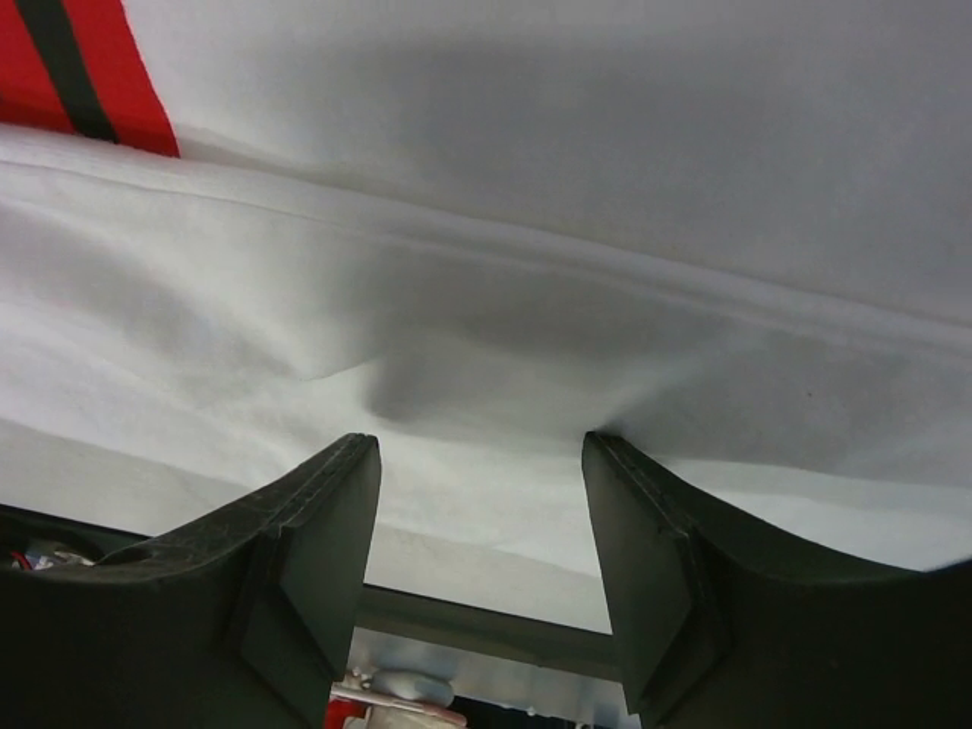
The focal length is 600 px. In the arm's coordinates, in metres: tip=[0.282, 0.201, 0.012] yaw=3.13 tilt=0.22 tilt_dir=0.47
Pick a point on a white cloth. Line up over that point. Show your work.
White cloth: pixel (673, 224)
Going straight down, the gripper lands at: (471, 437)
Offset right in the image ≈ 0.030 m
Offset up in the image ≈ 0.074 m
Image right, in the arm's axes = (cos(yaw), sin(yaw)) = (cos(3.13), sin(3.13)) = (-1.000, 0.012)
Image up, in the arm's axes = (-sin(yaw), cos(yaw)) = (-0.012, -1.000)
Move = offset right × image right + offset up × image up = 0.030 × (-1.000, 0.012) + 0.074 × (-0.012, -1.000) = (-0.031, -0.074) m
New position = tip + move = (0.282, 0.201) + (-0.031, -0.074) = (0.251, 0.127) m
Distance to move = √((-0.031)² + (-0.074)²) = 0.080 m
Lined up already (within 0.02 m)? 0.080 ≥ 0.02, so no
